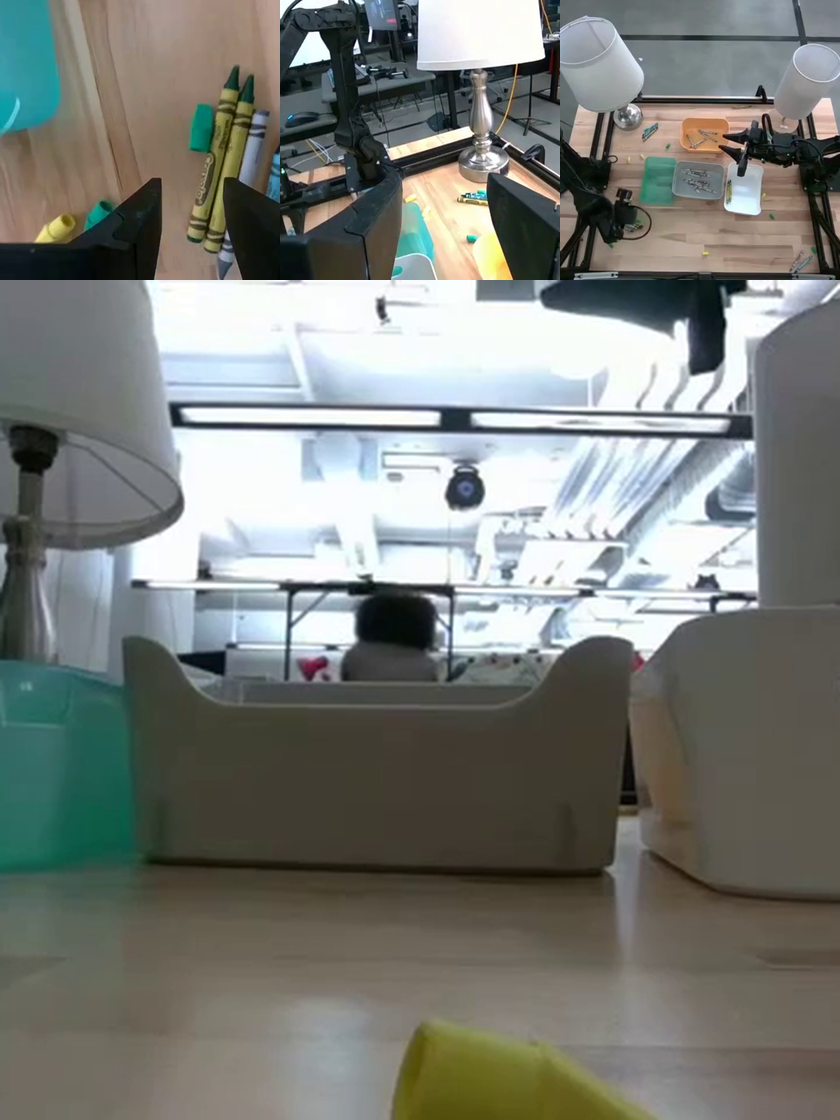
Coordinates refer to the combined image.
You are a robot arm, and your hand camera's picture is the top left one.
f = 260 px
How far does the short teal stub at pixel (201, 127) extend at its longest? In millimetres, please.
24 mm

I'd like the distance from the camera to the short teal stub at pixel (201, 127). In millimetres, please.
132 mm

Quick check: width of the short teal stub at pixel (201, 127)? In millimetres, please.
11 mm

